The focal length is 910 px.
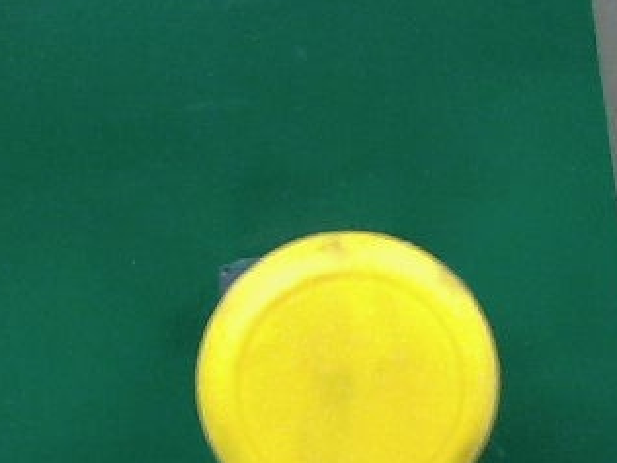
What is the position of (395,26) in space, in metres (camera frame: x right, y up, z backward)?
(0.017, 0.041, -0.186)

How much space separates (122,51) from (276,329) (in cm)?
7.1

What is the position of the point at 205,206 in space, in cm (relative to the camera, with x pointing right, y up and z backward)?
(-2.1, 0.5, -18.4)

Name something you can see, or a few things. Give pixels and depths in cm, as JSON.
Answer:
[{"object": "yellow button", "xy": [346, 378], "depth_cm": 14.4}]

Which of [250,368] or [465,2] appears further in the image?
[465,2]

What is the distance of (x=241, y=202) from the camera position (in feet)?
0.607

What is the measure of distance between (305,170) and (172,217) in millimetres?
29

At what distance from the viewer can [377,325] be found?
145 millimetres

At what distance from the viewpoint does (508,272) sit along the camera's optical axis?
0.188 meters

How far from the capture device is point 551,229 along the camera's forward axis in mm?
188

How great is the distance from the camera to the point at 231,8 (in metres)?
0.184

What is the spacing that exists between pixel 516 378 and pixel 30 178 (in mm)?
107

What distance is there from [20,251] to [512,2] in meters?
0.111

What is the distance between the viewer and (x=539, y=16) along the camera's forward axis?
7.37 inches

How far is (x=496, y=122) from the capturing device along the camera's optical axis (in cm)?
18.8

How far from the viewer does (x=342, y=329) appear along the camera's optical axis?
14.4 cm

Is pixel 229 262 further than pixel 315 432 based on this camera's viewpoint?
Yes

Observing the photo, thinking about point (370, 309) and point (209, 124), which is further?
point (209, 124)
